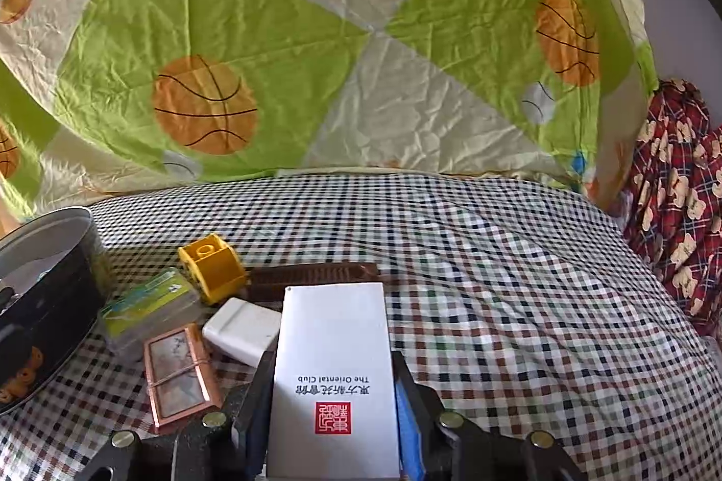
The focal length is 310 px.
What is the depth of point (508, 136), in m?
0.376
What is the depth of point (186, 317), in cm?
20.4
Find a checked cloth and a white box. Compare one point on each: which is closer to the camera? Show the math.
Checked cloth: at (530, 336), depth: about 18.8 cm
White box: at (334, 377), depth: about 9.9 cm
Compare the depths: 9.9 < 18.8
Closer to the camera: white box
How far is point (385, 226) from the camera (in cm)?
32.1
